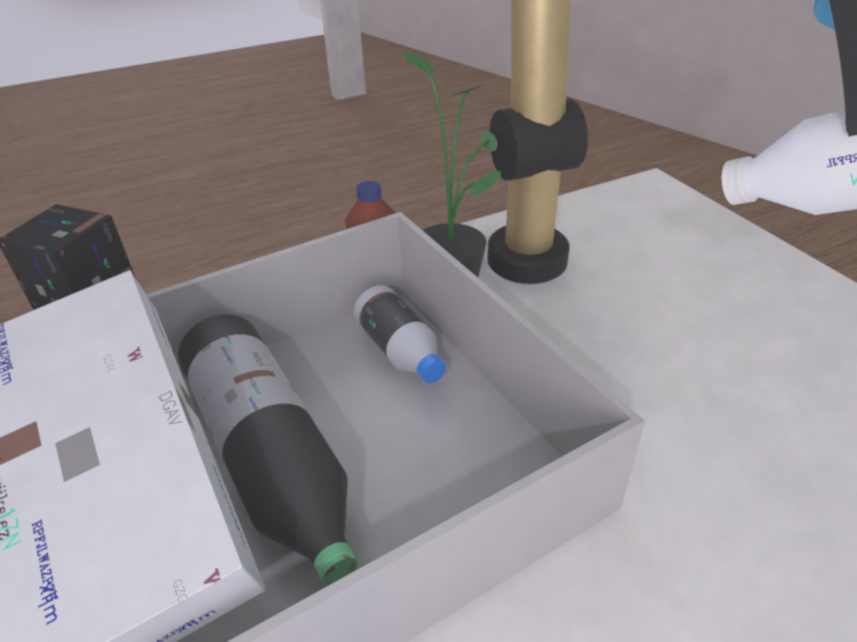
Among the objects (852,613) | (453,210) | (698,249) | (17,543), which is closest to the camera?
(17,543)

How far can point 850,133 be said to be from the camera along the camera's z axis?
0.36m

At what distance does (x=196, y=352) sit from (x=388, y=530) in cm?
26.3

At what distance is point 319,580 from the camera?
21.44 inches

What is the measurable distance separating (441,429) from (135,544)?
0.33m

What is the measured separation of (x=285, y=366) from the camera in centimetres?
75.0

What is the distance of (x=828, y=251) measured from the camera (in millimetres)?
2509

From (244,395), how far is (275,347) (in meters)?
0.19

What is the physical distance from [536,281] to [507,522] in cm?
43.6

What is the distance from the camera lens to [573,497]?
1.719ft

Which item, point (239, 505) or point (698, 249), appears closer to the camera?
point (239, 505)

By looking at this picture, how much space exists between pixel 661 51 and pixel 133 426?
3.46 metres

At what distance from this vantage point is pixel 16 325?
1.743 ft

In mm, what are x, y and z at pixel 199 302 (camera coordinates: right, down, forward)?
(-247, -20, 698)

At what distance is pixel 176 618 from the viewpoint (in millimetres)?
405

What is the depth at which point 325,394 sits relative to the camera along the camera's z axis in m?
0.71

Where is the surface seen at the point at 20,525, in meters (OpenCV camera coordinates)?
(-0.270, 0.135, 0.427)

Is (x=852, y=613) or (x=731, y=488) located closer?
(x=852, y=613)

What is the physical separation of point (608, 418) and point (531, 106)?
385 mm

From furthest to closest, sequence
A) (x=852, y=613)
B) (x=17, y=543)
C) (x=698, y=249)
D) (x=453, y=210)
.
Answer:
(x=698, y=249) > (x=453, y=210) > (x=852, y=613) > (x=17, y=543)

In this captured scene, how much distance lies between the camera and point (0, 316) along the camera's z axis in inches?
91.85

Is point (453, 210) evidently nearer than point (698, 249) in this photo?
Yes

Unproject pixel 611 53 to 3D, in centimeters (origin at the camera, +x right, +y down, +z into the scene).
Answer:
(99.3, -144.7, 349.8)
